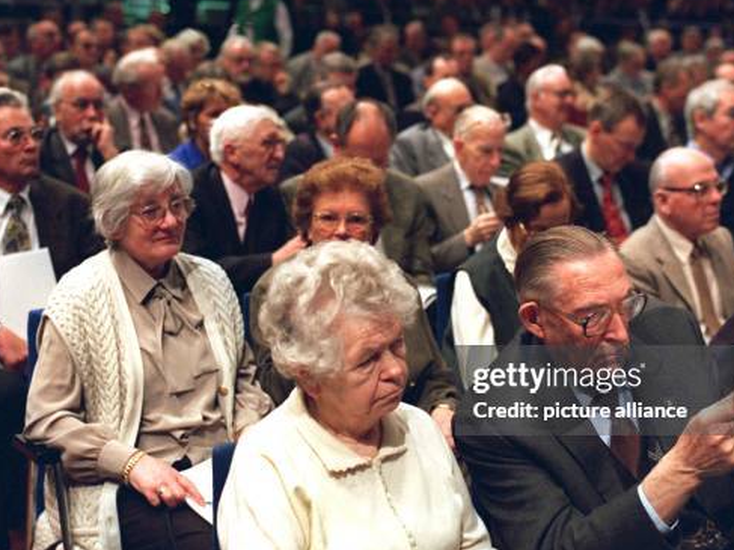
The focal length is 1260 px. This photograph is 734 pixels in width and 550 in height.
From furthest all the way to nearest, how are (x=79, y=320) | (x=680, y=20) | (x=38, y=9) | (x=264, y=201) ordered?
(x=680, y=20)
(x=38, y=9)
(x=264, y=201)
(x=79, y=320)

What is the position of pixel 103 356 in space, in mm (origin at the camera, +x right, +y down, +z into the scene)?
(-594, 183, 2835)

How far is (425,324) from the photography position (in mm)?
3217

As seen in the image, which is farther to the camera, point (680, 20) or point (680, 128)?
point (680, 20)

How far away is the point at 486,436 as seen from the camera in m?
2.25

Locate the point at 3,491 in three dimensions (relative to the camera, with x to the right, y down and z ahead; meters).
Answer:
(-1.06, 0.63, 3.68)

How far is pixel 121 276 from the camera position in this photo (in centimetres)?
295

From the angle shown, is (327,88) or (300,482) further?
(327,88)

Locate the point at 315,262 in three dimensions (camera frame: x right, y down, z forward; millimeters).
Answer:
(-91, -21, 2241)

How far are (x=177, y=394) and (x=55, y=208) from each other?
128 centimetres

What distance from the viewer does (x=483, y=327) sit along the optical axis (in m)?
3.34

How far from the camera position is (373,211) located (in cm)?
338

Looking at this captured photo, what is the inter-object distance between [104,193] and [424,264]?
5.14ft

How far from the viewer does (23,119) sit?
4010 millimetres

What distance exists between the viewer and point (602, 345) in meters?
2.27

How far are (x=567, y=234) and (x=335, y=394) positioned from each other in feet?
1.80

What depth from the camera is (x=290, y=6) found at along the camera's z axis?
11.8 m

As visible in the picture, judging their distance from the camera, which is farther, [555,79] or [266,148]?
[555,79]

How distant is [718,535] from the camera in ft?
7.52

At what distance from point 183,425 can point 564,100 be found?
379 cm

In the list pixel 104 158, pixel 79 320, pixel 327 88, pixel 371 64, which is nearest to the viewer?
pixel 79 320

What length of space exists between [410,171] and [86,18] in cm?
672

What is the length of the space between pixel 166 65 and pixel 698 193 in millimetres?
5051
